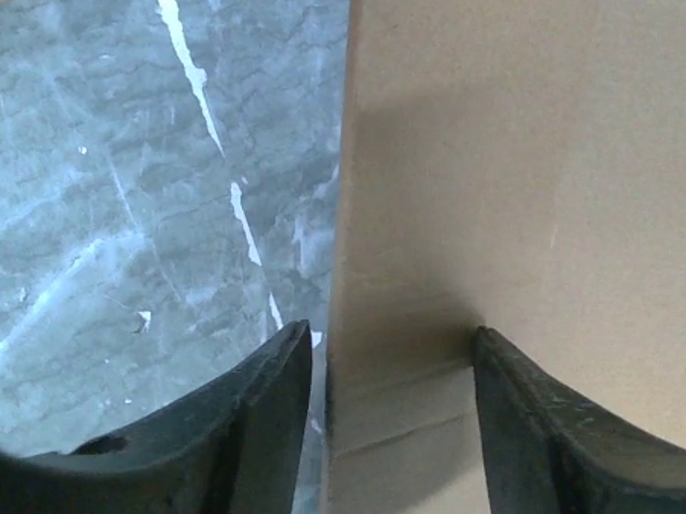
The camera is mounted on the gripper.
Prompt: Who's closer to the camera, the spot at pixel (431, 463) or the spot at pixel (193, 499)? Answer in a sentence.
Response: The spot at pixel (193, 499) sits closer.

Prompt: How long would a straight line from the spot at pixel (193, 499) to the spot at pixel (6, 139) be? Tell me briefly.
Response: Around 0.158 m, point to point.

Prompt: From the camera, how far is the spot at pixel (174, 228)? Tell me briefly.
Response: Roughly 0.207 m from the viewpoint.

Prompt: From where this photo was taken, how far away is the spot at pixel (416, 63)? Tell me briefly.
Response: Roughly 0.111 m.

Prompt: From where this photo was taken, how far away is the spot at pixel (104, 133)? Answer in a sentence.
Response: The spot at pixel (104, 133) sits about 0.202 m away.

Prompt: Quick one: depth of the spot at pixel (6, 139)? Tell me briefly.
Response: About 0.191 m from the camera.

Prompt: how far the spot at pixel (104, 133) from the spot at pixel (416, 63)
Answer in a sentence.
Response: My estimate is 0.129 m.

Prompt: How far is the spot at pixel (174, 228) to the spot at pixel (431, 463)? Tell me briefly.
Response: Best guess: 0.116 m.

